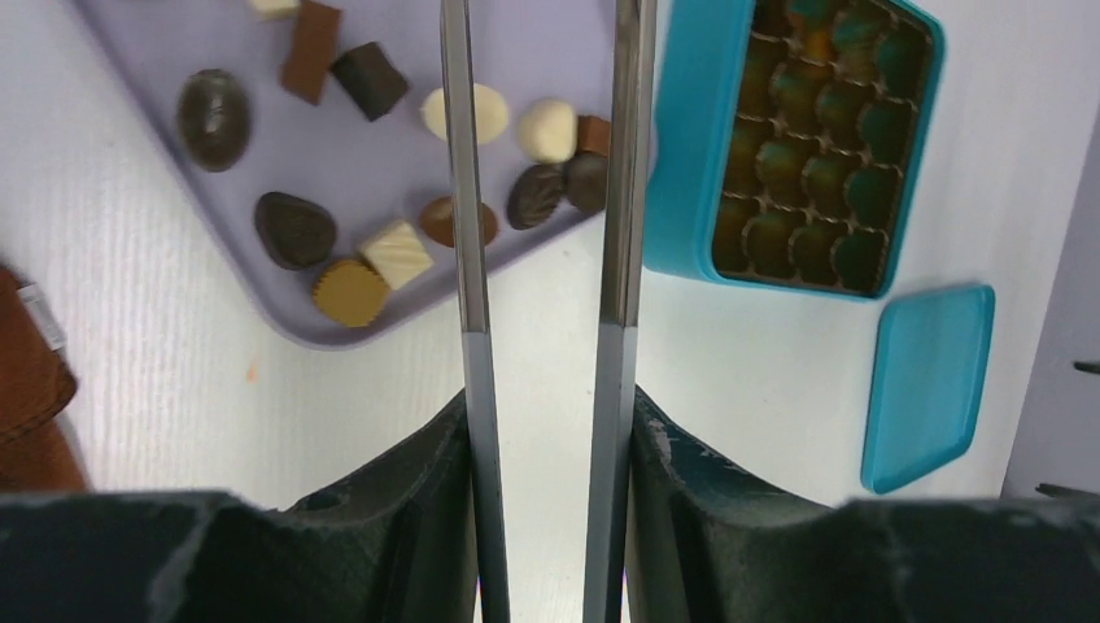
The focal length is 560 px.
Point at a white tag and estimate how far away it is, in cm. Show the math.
Pixel: (33, 297)
Endpoints: (26, 286), (58, 348)
Apparent span = sqrt((58 - 26)^2 + (348 - 286)^2) = 70 px
Physical span: about 2.4 cm
Distance from the camera = focal length * physical span / apparent span = 560 * 2.4 / 70 = 19.2 cm
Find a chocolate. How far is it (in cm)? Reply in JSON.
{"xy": [376, 85], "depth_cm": 22.4}
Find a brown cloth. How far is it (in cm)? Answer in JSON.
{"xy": [39, 467], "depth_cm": 20.7}
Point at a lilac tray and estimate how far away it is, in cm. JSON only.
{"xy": [365, 168], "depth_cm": 25.0}
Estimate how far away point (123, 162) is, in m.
0.209
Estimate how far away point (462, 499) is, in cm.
9.6
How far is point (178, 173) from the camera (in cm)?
20.6
